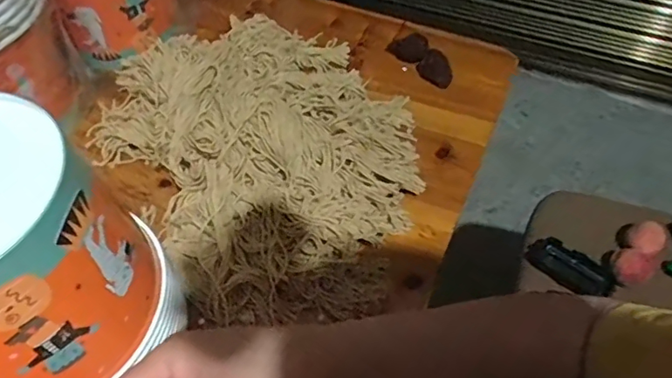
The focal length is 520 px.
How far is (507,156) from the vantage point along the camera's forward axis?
1.424 m

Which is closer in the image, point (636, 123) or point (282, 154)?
point (282, 154)

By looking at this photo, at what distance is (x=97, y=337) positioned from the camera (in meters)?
0.298

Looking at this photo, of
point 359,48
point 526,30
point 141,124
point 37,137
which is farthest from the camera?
point 526,30

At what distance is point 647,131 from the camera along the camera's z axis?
1.341 metres

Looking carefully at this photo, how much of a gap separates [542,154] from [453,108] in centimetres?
97.3

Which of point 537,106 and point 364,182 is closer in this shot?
point 364,182

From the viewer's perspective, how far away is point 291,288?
41.3cm

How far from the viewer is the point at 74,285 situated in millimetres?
270

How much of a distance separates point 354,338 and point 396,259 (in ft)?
0.519

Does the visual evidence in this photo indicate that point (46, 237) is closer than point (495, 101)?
Yes

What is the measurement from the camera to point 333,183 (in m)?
0.429

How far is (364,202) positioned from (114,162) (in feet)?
0.842

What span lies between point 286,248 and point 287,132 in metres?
0.099

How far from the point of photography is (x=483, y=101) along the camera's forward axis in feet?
1.807

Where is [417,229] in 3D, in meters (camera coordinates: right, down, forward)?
(0.073, 0.036, 0.466)

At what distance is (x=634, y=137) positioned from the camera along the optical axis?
1340 mm

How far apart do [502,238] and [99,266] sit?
1079 millimetres

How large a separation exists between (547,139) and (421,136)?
1.003 m

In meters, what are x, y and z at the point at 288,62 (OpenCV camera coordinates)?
(-0.051, -0.135, 0.549)

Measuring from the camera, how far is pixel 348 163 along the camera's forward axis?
43.4 centimetres

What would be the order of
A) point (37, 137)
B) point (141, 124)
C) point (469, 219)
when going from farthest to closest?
point (469, 219), point (141, 124), point (37, 137)

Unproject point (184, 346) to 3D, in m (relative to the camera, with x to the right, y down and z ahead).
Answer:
(-0.073, 0.075, 0.247)
